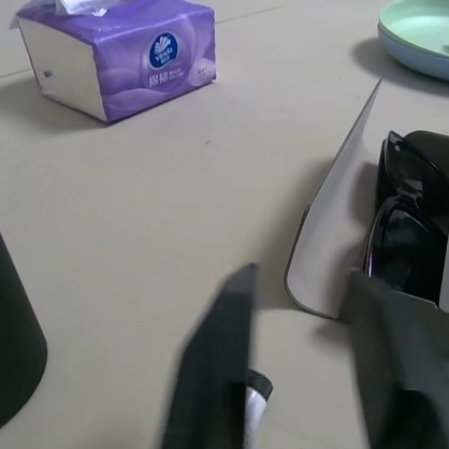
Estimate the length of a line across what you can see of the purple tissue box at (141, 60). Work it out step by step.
Physical size ≈ 14.5 cm
Opposite edges: (33, 66), (214, 56)
Apparent size = √((214 − 33)² + (66 − 56)²) = 181 px
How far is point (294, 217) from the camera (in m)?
0.25
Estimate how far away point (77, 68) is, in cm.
29.8
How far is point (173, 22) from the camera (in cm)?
31.8
